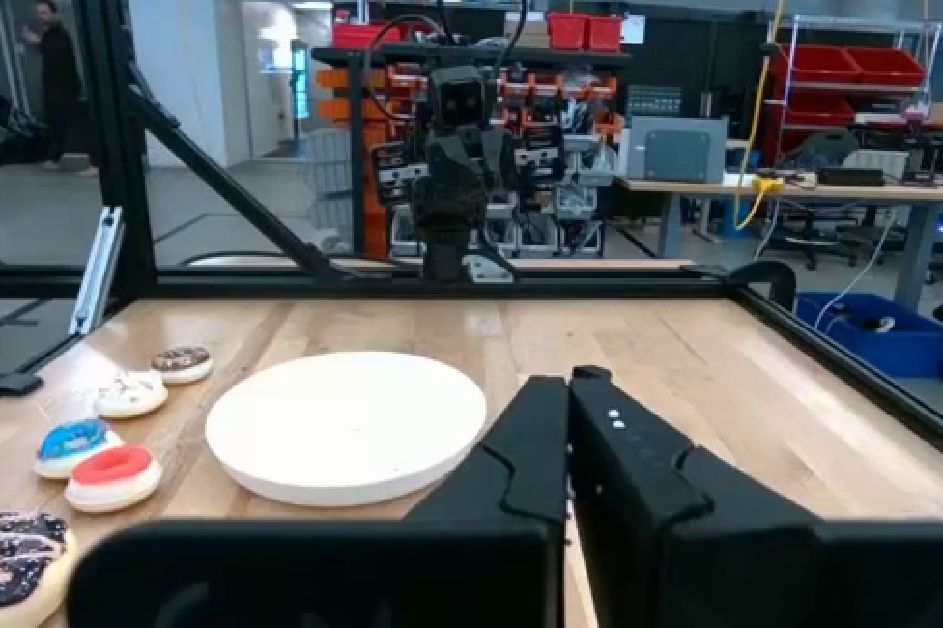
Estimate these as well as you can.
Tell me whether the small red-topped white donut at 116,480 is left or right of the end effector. Left
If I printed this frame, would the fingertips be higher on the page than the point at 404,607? Yes
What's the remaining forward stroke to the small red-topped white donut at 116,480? 8.1 inches
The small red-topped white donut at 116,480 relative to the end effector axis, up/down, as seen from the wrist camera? 7.2 inches down
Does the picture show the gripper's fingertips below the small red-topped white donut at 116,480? No
